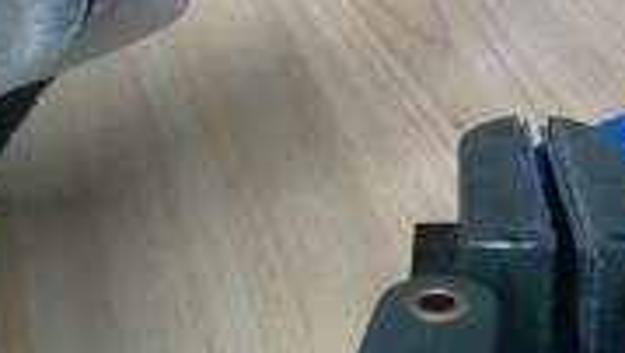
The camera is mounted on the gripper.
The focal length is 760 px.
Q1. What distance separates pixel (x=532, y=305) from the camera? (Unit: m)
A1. 0.076

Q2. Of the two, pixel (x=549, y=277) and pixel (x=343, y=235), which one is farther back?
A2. pixel (x=343, y=235)

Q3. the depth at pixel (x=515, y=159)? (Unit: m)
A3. 0.091

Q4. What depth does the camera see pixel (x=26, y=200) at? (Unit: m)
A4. 0.215

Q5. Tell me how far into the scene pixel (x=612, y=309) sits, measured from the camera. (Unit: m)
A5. 0.072

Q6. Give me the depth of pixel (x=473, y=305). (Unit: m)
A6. 0.069

